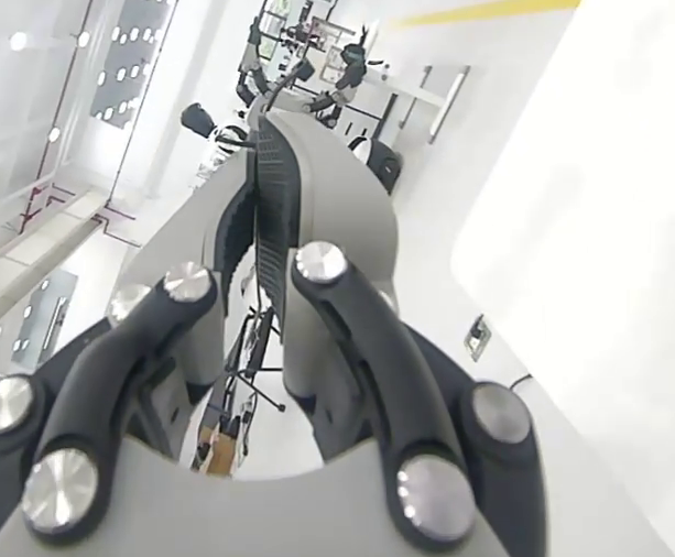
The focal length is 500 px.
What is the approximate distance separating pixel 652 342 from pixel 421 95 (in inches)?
103.15

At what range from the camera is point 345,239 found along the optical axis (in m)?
0.104

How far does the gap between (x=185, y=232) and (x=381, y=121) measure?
386.5 cm

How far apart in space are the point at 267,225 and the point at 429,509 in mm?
71

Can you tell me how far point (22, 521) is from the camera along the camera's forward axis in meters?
0.060

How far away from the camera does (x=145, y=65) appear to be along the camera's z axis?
7.032 metres

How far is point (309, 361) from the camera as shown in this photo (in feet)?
0.317

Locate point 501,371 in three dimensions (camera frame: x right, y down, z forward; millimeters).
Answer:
(481, 249, 1752)

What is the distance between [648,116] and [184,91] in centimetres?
786.6

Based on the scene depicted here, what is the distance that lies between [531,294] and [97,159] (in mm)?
8467

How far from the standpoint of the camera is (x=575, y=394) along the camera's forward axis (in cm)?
51.0

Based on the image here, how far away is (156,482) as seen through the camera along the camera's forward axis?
0.219ft

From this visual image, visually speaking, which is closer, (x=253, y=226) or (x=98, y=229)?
(x=253, y=226)

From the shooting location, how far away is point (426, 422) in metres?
0.074

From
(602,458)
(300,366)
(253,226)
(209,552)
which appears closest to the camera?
(209,552)

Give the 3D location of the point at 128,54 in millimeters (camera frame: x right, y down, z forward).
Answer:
(-3379, -3574, 6916)

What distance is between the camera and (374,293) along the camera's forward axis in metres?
0.089

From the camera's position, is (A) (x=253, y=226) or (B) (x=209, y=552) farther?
(A) (x=253, y=226)

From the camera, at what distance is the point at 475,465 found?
77 mm

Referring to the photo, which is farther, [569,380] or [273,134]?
[569,380]

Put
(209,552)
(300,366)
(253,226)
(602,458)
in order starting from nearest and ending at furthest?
(209,552) → (300,366) → (253,226) → (602,458)

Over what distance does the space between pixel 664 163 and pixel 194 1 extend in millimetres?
7896

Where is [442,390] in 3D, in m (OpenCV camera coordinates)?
(0.015, 0.015, 0.085)
